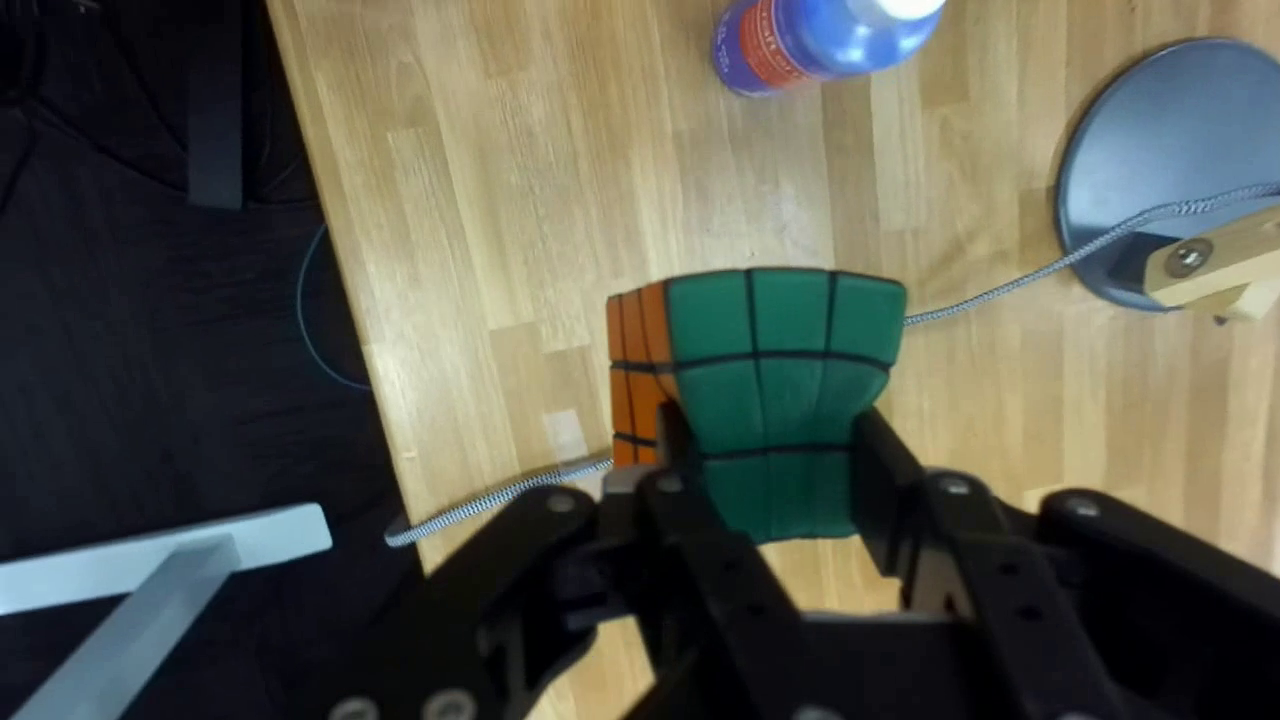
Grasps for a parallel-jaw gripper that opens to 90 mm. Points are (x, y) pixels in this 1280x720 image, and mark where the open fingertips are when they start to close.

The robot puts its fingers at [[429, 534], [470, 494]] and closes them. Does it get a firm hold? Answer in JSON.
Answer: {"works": false, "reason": "too_narrow"}

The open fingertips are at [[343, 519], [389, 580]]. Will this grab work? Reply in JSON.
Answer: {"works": false, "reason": "misses"}

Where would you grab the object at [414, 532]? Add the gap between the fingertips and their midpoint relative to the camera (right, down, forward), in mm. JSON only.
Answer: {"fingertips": [[434, 491], [465, 537]], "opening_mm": 34, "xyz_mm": [-109, 86, 418]}

